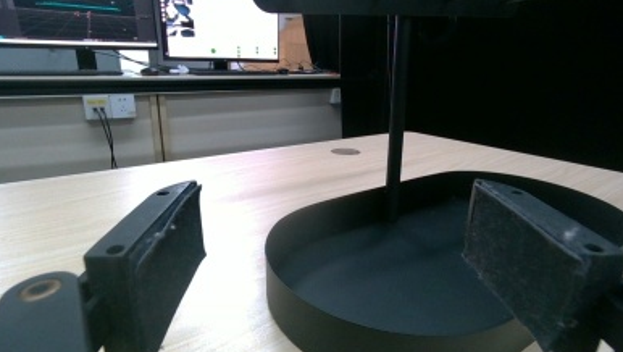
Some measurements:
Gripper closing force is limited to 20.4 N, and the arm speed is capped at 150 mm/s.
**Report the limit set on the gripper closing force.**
20.4 N

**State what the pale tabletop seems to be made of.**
Wood or wood laminate.

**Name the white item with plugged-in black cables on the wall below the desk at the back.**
It is a wall power socket.

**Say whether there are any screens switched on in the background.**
Yes, two screens in the background are switched on.

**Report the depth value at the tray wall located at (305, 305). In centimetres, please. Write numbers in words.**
sixteen centimetres

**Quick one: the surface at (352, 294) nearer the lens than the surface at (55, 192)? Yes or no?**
yes

